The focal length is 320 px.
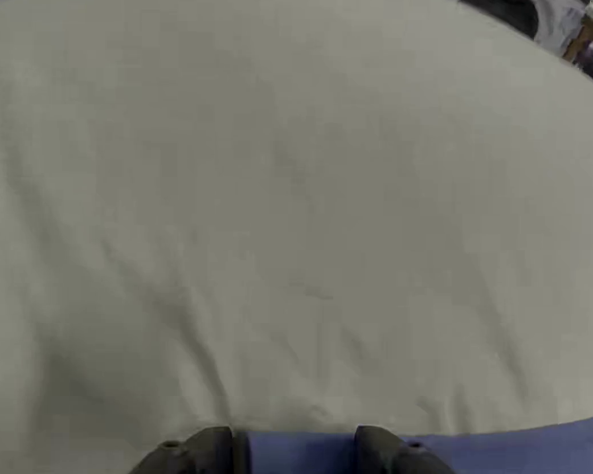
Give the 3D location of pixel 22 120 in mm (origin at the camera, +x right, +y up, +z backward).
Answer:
(-188, 91, -166)

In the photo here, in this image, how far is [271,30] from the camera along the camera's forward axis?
0.782 feet

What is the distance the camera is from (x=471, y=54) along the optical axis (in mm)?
320

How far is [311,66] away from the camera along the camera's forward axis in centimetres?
22.9

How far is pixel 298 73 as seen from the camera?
22.3 cm

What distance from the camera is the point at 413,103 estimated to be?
23.9cm

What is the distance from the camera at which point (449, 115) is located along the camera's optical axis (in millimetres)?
245

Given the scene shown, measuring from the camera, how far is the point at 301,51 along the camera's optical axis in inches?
9.23

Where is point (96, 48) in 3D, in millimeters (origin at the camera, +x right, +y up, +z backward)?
(-150, 153, -196)

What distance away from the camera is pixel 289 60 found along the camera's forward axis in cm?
22.6

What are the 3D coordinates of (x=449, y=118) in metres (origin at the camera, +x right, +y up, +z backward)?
(0.126, 0.102, -0.244)

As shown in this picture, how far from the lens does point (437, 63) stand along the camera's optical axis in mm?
280
